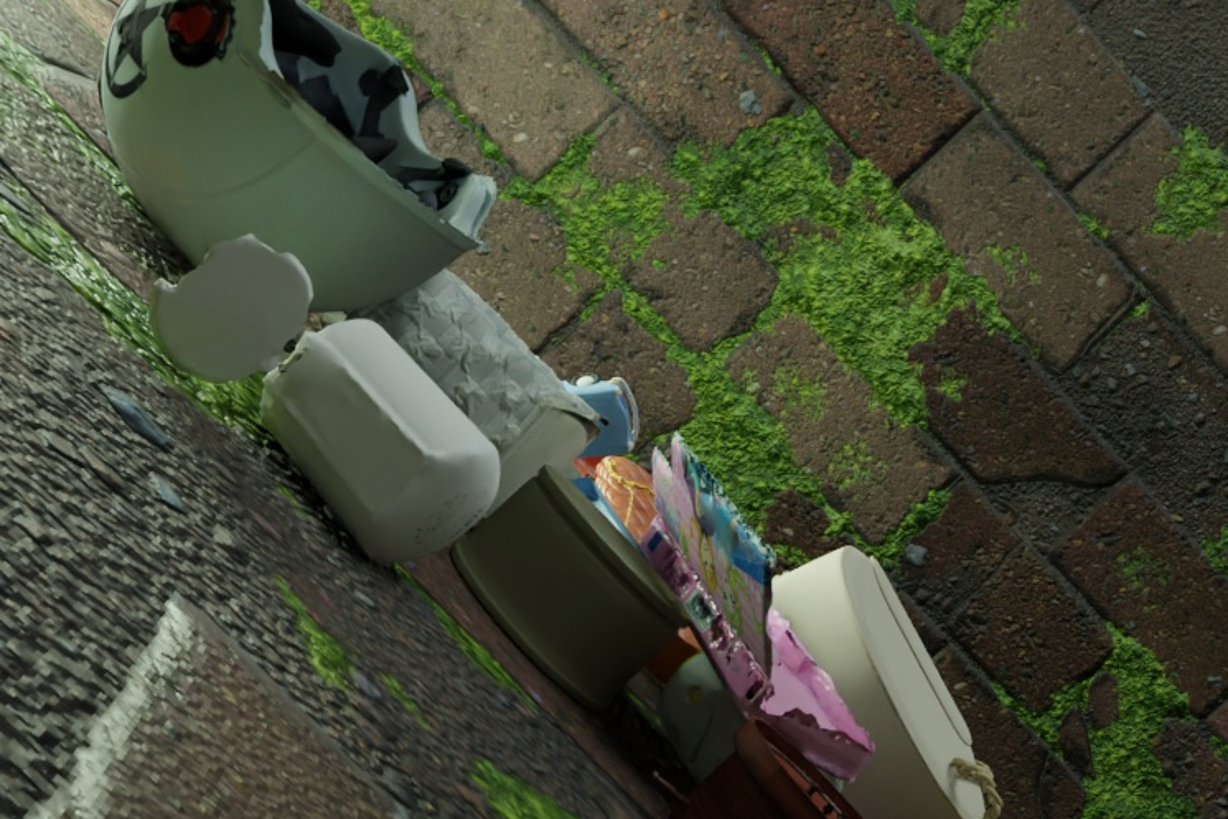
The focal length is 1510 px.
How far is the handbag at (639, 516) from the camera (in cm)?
118.9
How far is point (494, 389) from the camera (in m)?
0.939
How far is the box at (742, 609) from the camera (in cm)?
89.5
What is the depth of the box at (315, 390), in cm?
68.1
